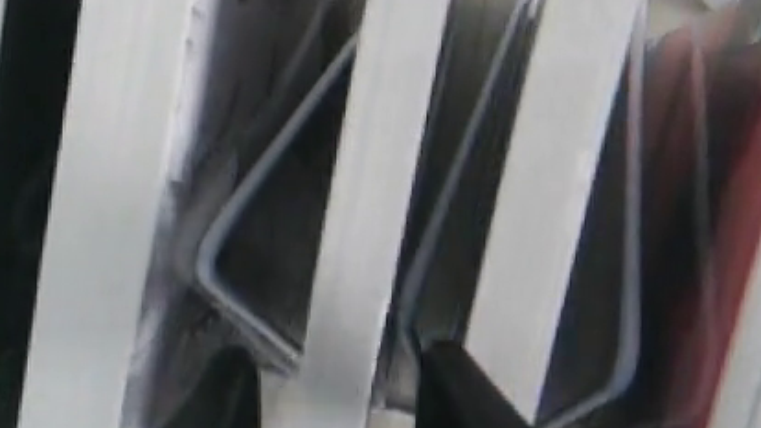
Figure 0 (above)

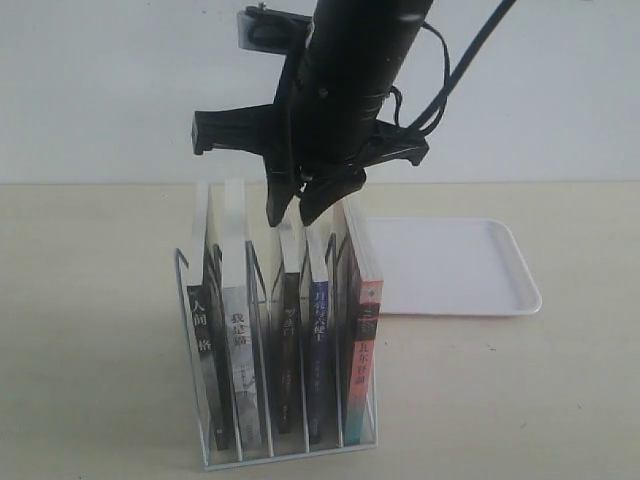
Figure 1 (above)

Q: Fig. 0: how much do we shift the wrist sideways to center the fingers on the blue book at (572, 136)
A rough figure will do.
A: 0.03 m to the right
